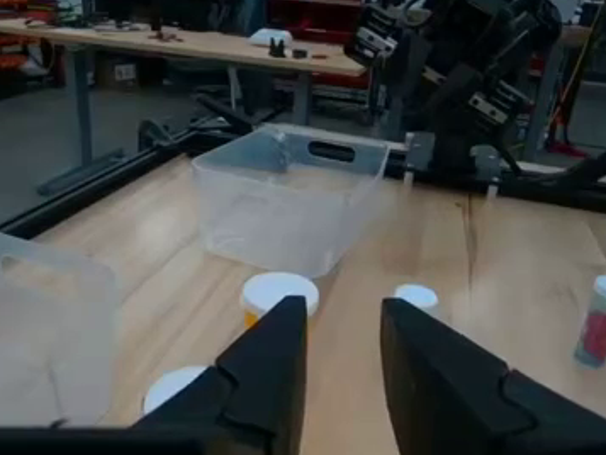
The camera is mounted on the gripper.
Query: If the hand keeps moving straight where it points, how far until the fingertips are level with the white cap @ (x=270, y=286) in cm? No need to be exact. Say it as you would aloud.
Result: twenty centimetres
Query: Does the white cap @ (x=270, y=286) lie on the left-hand or right-hand side of the gripper?
Result: left
